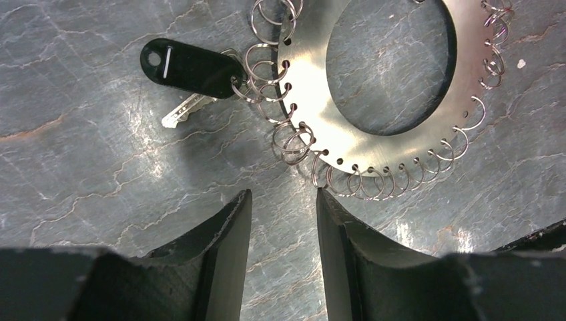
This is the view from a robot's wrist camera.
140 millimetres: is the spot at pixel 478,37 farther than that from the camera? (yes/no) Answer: Yes
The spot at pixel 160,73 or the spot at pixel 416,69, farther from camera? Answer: The spot at pixel 416,69
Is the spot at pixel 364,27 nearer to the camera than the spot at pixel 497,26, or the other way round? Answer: The spot at pixel 364,27
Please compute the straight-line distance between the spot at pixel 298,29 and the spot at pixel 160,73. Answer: Approx. 73 millimetres
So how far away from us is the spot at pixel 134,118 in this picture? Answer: Approx. 142 millimetres
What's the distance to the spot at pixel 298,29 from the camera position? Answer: Approx. 150 millimetres
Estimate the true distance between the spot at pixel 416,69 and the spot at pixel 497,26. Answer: Approx. 67 millimetres
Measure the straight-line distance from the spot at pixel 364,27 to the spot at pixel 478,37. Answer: Approx. 83 millimetres
